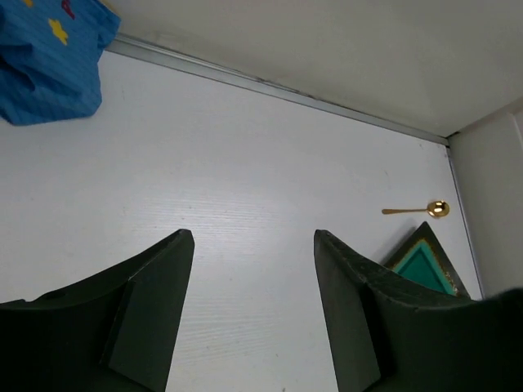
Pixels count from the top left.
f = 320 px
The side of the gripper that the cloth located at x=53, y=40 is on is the left.
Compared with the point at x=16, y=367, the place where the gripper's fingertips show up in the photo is higher.
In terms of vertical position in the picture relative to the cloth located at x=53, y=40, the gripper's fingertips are further down.
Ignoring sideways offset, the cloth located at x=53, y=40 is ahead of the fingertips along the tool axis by 26.6 centimetres.
